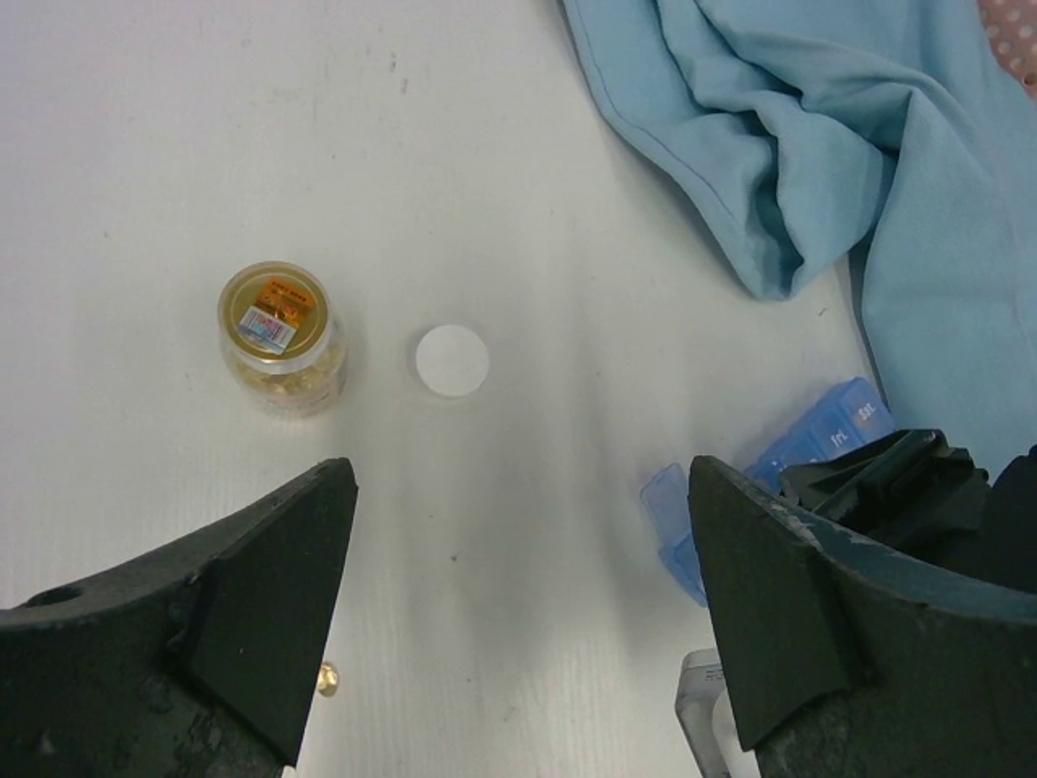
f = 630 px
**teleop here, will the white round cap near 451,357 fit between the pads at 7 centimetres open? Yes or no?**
Yes.

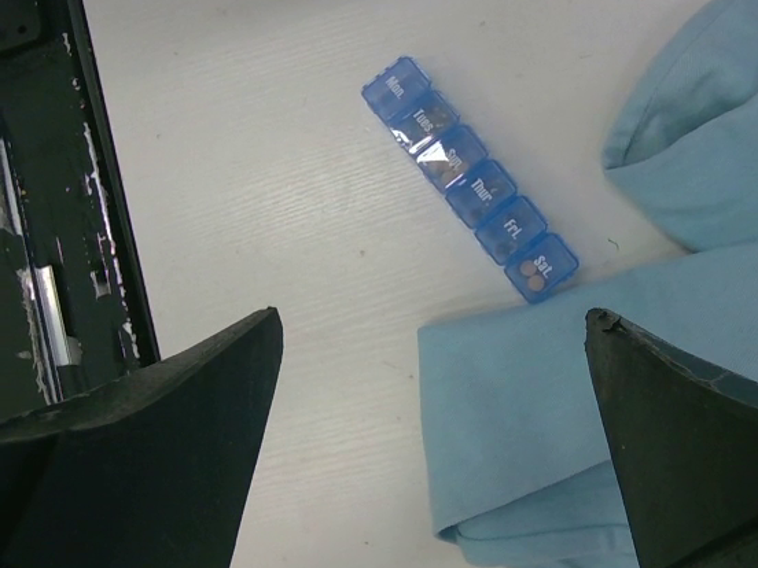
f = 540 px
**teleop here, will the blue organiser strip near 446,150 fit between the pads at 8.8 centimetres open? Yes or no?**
Yes.

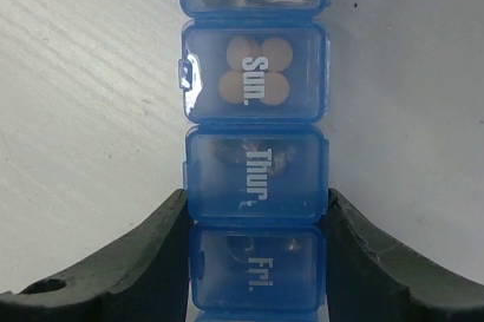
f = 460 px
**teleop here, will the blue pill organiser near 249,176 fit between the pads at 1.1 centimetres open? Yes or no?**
No.

